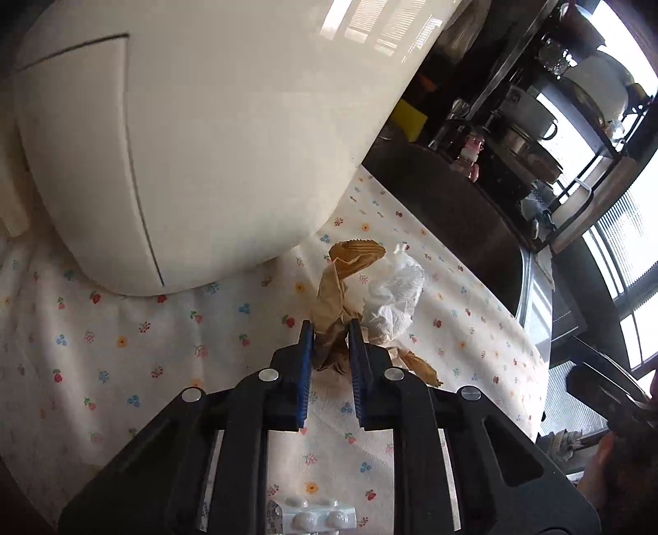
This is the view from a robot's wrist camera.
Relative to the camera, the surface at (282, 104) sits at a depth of 2.6 inches.
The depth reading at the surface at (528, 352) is 8.5 inches.
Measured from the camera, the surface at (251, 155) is 3.0 inches away.
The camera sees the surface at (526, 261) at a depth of 14.5 inches.
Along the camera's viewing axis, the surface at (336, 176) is 5.1 inches out.
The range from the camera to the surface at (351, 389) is 5.5 inches.
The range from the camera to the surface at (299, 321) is 5.8 inches.
